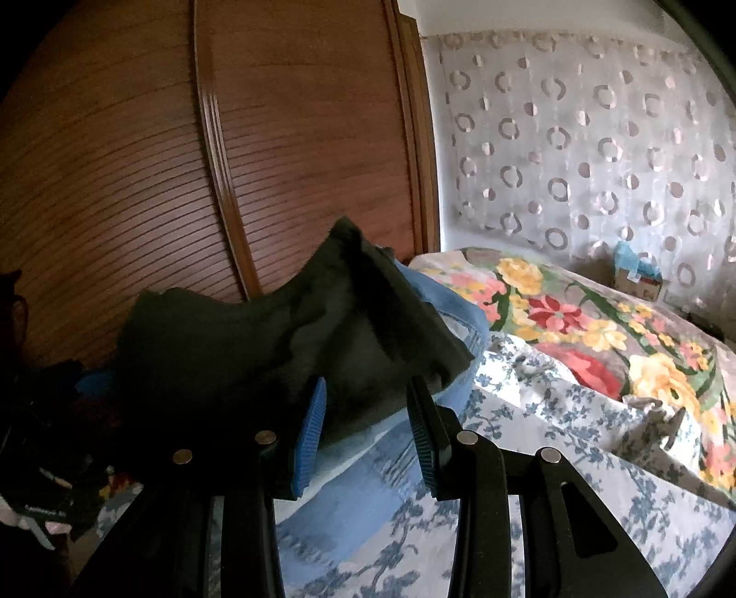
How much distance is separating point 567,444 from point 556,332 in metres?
0.59

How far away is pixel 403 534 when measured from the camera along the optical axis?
0.16m

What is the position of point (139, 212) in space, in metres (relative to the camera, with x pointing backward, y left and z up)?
(-0.464, 0.522, 0.243)

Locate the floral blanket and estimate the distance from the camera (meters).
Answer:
(598,322), 0.653 meters

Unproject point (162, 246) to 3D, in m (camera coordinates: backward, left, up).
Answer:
(-0.533, 0.484, 0.170)

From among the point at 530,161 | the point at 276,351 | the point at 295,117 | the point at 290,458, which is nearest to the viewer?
the point at 290,458

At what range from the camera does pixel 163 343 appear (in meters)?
0.16

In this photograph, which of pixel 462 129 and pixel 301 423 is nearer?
pixel 301 423

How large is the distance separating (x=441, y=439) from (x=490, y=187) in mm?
1908

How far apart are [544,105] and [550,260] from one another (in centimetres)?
96.5

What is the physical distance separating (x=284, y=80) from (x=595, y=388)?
1.09 m

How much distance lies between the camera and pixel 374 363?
0.593 ft

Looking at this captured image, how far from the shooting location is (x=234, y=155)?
0.56m

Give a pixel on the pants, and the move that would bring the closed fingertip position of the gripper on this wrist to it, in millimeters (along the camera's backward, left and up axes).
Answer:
[285, 341], offset (-61, 57, 21)

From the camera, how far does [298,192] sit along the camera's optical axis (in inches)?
27.82

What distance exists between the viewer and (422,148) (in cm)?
95.8

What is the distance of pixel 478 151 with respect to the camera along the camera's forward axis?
150.5 cm

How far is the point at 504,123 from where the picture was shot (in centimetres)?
126.3
